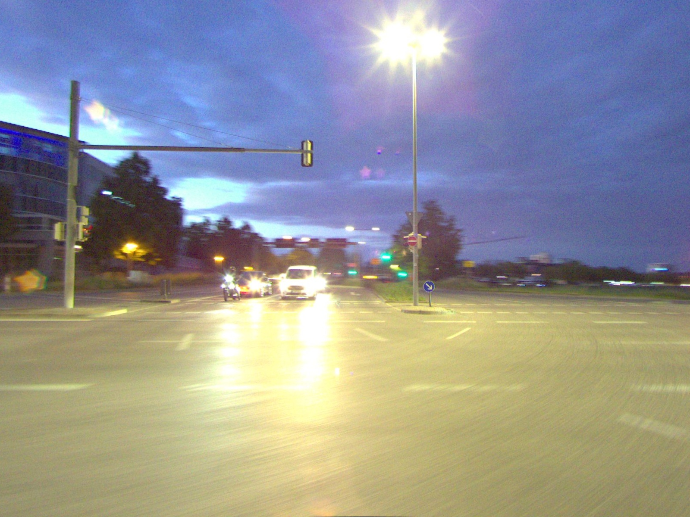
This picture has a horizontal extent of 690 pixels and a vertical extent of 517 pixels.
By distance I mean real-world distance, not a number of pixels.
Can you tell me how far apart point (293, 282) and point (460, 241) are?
36.6 m

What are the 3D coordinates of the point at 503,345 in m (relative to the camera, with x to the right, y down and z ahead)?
(3.31, 1.74, 8.70)

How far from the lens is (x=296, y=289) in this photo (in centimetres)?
2236

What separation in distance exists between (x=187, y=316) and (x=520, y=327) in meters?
10.1

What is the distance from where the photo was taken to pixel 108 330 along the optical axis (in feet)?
36.8

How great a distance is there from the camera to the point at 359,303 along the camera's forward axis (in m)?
19.5

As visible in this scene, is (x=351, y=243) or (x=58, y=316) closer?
(x=58, y=316)

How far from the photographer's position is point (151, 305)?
59.3 ft

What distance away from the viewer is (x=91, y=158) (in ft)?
178

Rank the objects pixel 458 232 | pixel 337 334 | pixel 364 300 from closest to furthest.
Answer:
pixel 337 334 < pixel 364 300 < pixel 458 232

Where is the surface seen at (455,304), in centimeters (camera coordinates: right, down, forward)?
(503, 202, 1904)

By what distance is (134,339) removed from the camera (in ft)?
31.8

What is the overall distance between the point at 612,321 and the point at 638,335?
8.97ft

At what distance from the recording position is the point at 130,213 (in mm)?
45721

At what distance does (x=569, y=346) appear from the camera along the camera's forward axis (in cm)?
846

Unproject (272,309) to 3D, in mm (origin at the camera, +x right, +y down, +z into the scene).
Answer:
(-2739, 1890, 16326)

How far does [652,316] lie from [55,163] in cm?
5469

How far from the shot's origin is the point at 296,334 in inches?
402

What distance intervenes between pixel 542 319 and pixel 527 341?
169 inches

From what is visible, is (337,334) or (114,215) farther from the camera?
(114,215)

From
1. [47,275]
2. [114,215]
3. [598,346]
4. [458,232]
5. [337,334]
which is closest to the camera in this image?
[598,346]

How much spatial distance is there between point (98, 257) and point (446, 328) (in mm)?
38790

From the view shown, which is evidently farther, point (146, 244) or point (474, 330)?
point (146, 244)
